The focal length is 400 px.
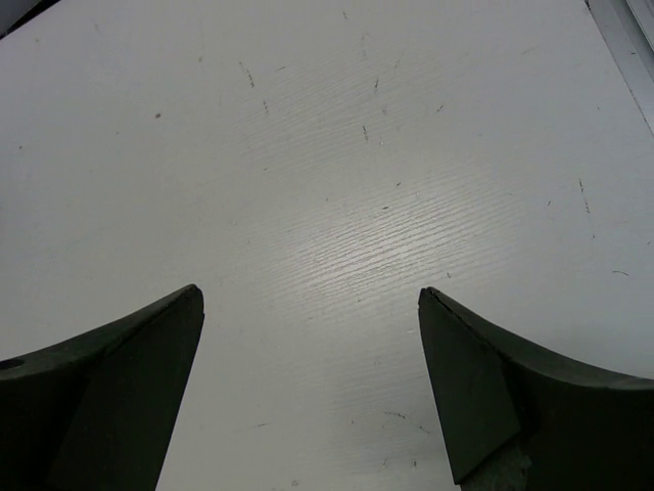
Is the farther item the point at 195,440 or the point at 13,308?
the point at 13,308

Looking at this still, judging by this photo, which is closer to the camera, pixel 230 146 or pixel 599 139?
pixel 599 139

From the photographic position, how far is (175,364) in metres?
0.122

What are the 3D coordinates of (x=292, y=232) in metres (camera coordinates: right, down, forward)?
(-0.030, -0.016, 0.351)

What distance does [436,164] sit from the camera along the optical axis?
0.319 m

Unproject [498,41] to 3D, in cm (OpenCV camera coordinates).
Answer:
(13.6, -16.7, 31.6)

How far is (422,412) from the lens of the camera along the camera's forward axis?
0.976 feet

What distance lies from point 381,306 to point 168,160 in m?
0.262

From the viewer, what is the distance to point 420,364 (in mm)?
303

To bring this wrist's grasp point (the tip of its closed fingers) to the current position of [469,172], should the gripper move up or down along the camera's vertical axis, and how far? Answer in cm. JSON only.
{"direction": "up", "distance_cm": 7.8}

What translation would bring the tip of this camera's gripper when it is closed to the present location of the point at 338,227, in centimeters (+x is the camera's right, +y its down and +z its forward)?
(1.6, -3.7, 18.9)

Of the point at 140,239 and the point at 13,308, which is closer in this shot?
the point at 140,239

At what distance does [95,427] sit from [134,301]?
350mm

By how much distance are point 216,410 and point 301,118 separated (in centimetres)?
27.3

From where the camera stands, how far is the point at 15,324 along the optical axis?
0.447 metres

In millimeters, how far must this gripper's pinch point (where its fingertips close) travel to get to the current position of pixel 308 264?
194

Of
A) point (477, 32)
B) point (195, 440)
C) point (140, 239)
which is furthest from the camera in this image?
point (140, 239)

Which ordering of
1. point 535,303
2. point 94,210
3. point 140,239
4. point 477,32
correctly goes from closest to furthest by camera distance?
point 535,303
point 477,32
point 140,239
point 94,210

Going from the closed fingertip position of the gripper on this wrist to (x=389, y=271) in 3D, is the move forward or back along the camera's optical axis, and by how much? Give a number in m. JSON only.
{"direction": "forward", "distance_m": 0.170}

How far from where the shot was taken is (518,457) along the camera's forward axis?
0.074 metres

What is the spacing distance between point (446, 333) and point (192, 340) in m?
0.085

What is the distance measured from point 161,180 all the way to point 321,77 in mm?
189

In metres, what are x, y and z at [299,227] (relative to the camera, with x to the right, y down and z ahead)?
(-0.024, -0.021, 0.350)

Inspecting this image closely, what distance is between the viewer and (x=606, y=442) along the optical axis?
2.16 inches

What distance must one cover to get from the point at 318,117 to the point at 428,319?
0.267 m

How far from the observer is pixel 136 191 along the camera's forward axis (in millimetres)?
415

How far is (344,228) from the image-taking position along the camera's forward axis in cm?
33.6
